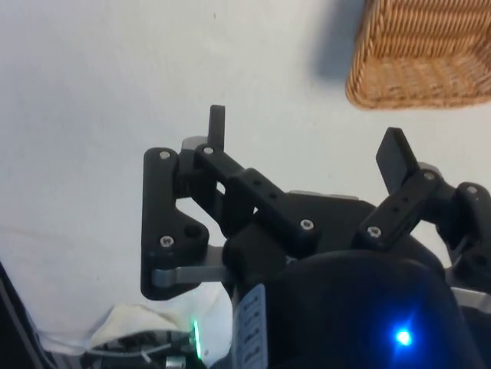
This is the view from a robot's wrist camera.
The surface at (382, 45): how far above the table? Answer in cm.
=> 1.8cm
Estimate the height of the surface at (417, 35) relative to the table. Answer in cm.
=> 1.8cm
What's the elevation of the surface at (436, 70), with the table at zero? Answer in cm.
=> 2.6cm
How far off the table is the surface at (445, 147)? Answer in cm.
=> 0.0cm
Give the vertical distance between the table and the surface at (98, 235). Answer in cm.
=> 0.0cm
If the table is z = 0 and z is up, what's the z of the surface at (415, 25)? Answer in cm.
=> 2.0cm
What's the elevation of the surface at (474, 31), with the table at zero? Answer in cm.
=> 1.6cm
